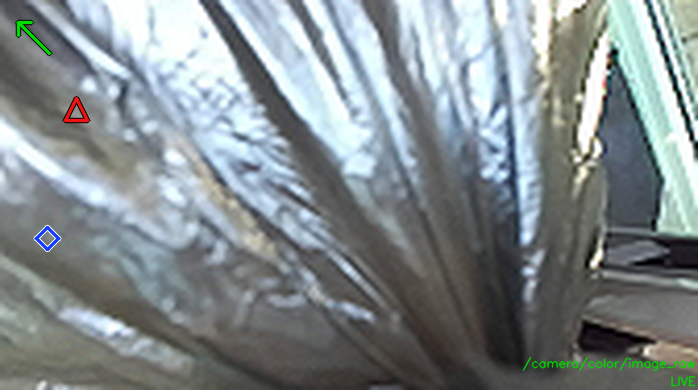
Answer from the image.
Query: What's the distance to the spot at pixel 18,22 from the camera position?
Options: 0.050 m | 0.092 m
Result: 0.092 m
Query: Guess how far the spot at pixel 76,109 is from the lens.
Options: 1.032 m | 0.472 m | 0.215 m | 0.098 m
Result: 0.098 m
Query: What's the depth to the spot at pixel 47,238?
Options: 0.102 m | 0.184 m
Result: 0.102 m
